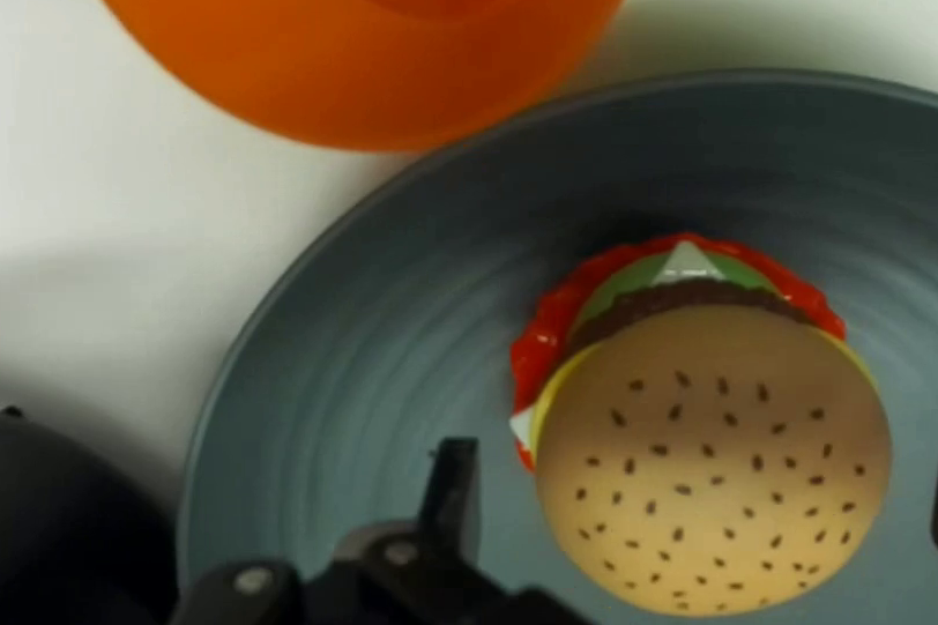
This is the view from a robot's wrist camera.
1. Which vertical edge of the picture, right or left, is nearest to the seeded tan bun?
right
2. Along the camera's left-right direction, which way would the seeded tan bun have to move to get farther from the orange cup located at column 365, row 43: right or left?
right
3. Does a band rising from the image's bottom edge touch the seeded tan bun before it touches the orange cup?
yes
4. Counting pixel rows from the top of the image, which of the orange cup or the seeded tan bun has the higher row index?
the seeded tan bun
